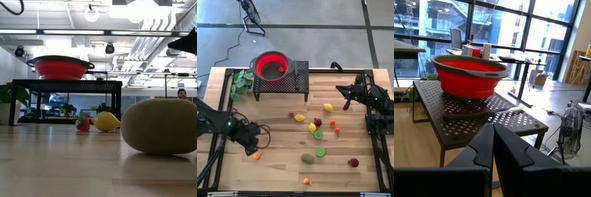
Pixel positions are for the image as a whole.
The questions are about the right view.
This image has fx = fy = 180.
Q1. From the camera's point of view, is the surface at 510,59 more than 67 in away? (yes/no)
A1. Yes.

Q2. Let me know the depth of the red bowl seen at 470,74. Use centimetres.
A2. 35.0 cm.

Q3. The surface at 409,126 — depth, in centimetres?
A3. 52.3 cm.

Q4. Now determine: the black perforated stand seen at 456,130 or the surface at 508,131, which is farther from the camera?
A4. The black perforated stand seen at 456,130.

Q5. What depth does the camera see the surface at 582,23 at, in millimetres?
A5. 4728 mm.

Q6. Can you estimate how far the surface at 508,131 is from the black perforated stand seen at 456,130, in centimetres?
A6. 21.6 cm.

